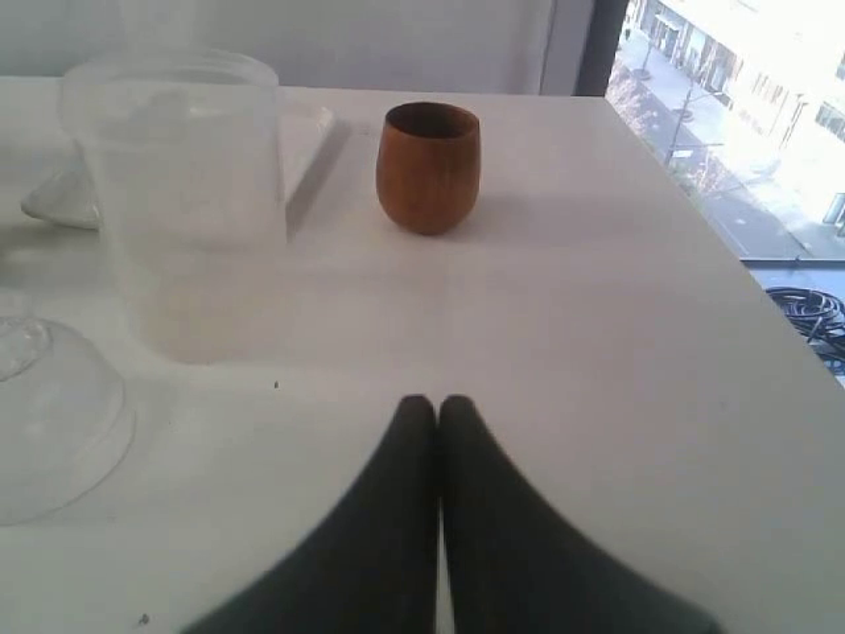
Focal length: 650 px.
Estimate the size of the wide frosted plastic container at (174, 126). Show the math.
True span ≈ 16.6 cm
Edge pixels: (166, 49), (183, 360)
Span in the image = √((183 − 166)² + (360 − 49)²) = 311 px
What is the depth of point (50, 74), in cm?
71.2
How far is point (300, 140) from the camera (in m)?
0.591
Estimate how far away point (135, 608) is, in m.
0.249
